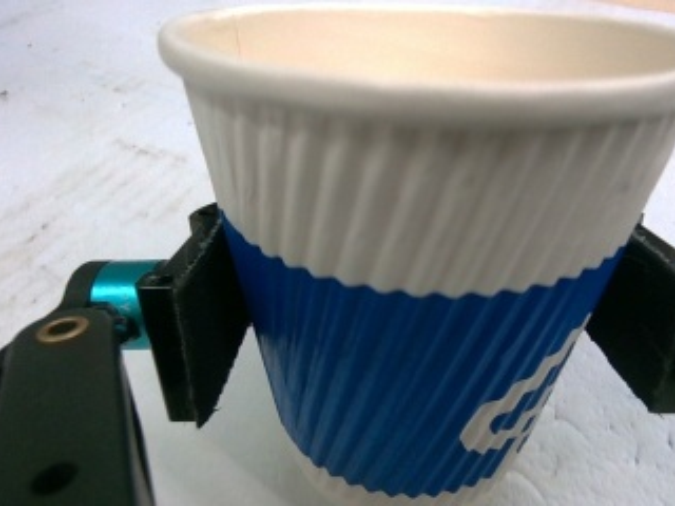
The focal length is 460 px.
Q: What's the range from the camera to the cup at (433, 317) in millimetres? No need to be exact. Reply in plain English.
A: The distance from the camera to the cup at (433, 317) comes out to 60 mm.
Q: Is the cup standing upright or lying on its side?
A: The cup is upright.
Q: I'd like the distance from the camera to pixel (467, 431). (in millimetres) No need to be exact. Reply in plain English.
A: The camera sees pixel (467, 431) at a depth of 73 mm.
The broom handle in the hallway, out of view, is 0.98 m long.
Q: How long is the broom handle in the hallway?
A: The broom handle is 0.98 m long.
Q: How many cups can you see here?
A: Just one.
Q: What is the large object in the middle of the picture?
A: It is a white and blue paper cup with a ribbed surface.
